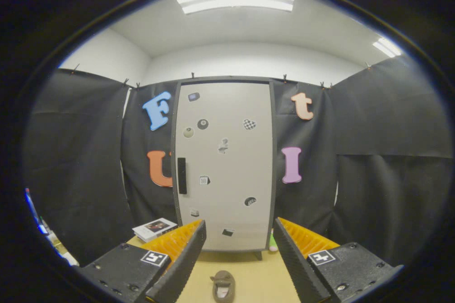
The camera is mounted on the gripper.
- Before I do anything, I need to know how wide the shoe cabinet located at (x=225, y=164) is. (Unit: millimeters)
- around 404 mm
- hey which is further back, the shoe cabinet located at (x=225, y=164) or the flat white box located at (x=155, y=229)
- the flat white box
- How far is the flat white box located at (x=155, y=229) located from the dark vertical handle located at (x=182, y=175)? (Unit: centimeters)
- around 52.0 cm
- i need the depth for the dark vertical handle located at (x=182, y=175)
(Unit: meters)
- around 0.546 m
